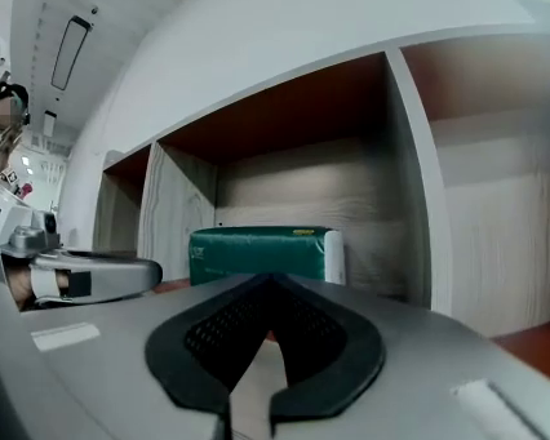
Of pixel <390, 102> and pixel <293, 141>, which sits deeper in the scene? pixel <293, 141>
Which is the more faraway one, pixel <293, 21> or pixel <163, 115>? pixel <163, 115>
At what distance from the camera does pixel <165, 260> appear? 26.5 cm
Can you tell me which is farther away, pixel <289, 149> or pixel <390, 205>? pixel <289, 149>
